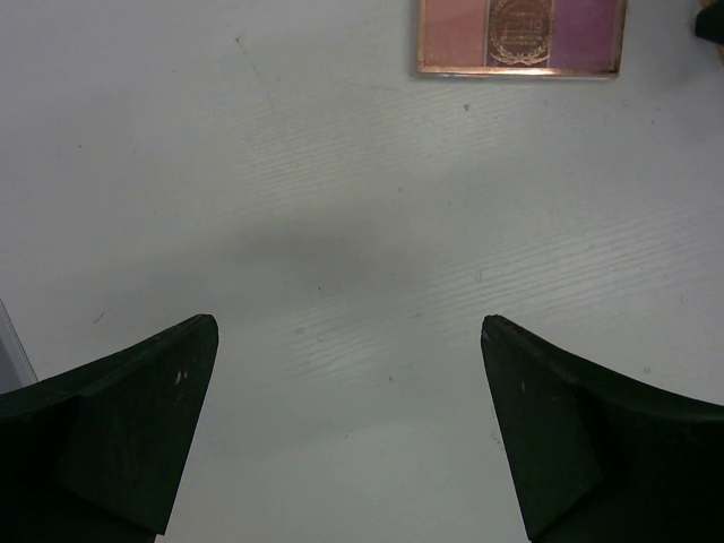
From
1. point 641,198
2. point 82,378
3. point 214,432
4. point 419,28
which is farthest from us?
point 214,432

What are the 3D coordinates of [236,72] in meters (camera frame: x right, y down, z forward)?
(-0.067, -0.107, 0.230)

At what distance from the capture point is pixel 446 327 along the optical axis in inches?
10.13

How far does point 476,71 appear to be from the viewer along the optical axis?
22.6 cm

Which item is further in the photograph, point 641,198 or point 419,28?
point 641,198

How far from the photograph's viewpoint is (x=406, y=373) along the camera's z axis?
26.3 centimetres

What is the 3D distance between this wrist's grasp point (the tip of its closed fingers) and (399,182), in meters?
0.117

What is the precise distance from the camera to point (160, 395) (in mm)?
111

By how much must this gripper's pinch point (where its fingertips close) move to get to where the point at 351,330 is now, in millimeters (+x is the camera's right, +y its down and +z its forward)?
(-2, 15, 108)

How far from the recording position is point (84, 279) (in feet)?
0.828

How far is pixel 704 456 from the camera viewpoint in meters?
0.052

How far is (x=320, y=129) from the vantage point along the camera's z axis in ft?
0.773

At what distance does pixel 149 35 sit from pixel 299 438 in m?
0.240

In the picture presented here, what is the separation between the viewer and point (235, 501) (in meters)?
0.281

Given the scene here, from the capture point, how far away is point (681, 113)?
9.20 inches

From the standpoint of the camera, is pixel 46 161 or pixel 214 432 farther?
pixel 214 432

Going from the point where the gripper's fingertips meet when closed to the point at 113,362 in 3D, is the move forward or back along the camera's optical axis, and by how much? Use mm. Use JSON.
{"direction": "back", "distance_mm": 49}

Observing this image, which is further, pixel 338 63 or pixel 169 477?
pixel 338 63

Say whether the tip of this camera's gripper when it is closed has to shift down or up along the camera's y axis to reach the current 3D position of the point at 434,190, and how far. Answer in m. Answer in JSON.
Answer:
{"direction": "up", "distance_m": 0.064}

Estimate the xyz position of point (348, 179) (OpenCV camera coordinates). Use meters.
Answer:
(-0.009, -0.053, 0.241)

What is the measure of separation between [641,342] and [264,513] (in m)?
0.257

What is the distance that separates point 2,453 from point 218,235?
0.192 meters

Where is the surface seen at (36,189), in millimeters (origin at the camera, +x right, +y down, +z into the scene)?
(-182, -49, 242)

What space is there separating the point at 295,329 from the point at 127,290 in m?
0.100

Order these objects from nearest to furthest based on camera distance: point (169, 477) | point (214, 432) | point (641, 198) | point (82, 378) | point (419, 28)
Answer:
point (82, 378)
point (169, 477)
point (419, 28)
point (641, 198)
point (214, 432)

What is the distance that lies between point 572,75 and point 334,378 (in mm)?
211

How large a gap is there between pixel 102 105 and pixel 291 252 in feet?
0.415
